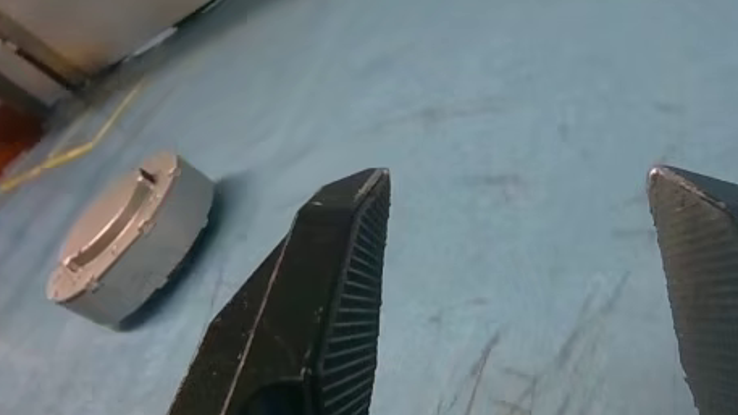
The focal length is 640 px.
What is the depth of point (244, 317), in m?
0.067
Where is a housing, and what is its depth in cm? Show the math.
Location: (129, 241)
Edges: (76, 313), (186, 162)
Size in pixels = sqrt((186 - 76)^2 + (313 - 162)^2) = 187 px
Actual size: about 9.0 cm
Depth = focal length * actual size / size in pixels = 640 * 9.0 / 187 = 30.8 cm
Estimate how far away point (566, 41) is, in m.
0.269
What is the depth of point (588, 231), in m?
0.198
